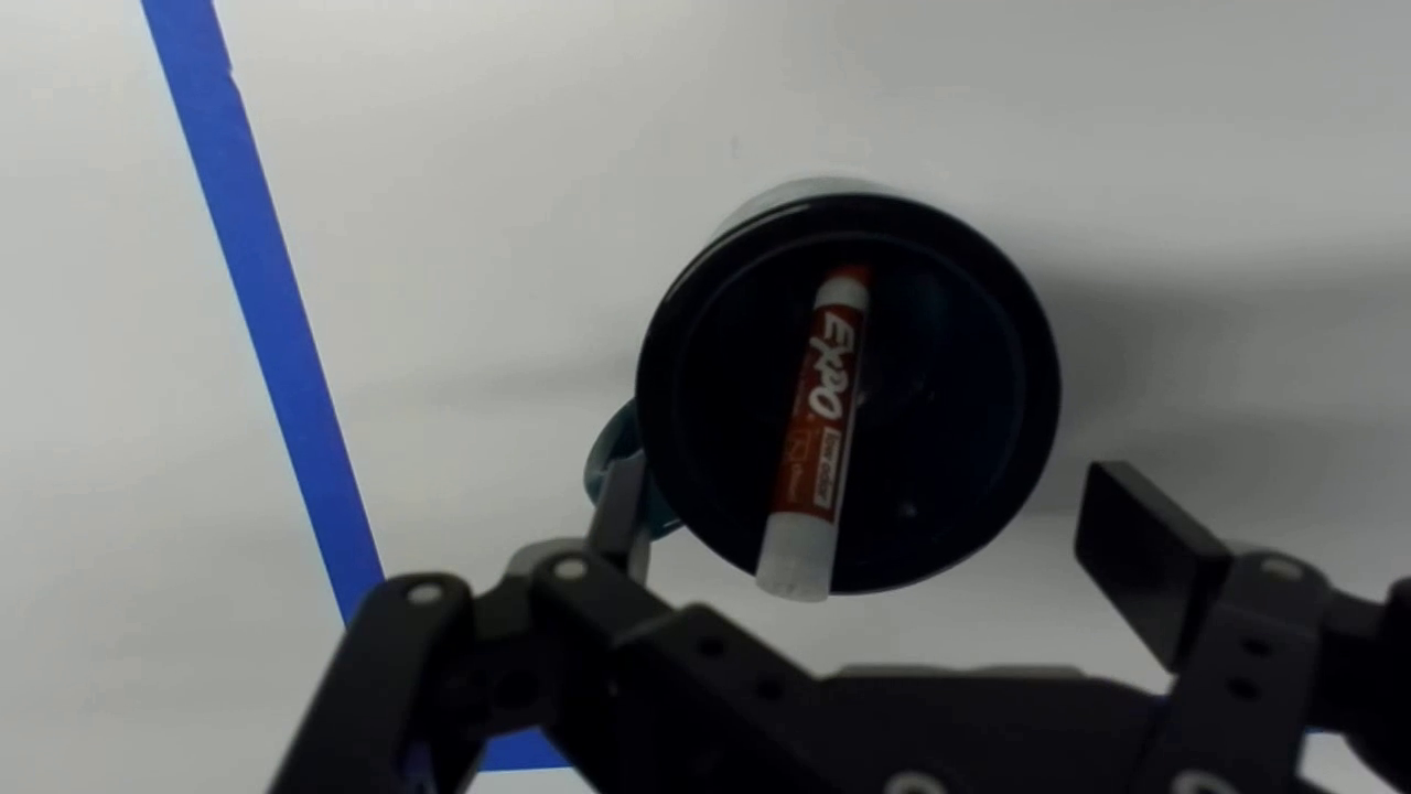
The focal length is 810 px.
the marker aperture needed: 0.016 meters
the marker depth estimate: 0.207 meters
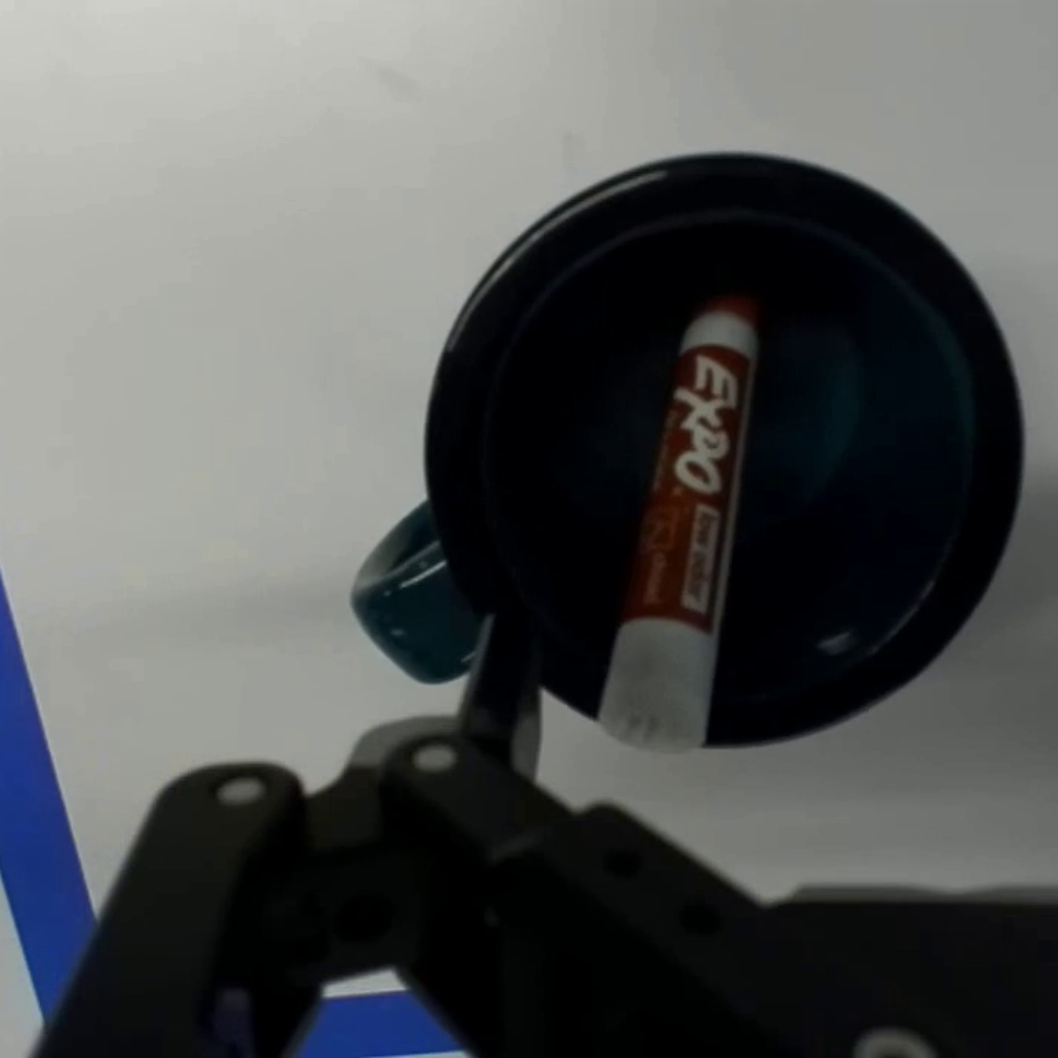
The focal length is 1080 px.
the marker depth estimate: 0.195 meters
